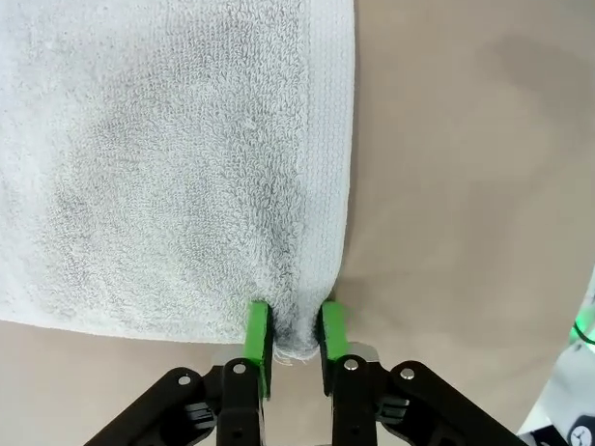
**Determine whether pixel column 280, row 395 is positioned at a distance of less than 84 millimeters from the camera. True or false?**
false

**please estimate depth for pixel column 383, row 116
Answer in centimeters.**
Depth: 12.5 centimeters.

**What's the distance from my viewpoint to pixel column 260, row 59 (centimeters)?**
Around 11.8 centimeters.

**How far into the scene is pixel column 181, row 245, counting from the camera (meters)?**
Maybe 0.142 meters.

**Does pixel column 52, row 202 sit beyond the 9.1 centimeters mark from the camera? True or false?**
true

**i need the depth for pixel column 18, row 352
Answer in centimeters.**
Somewhere near 17.0 centimeters.

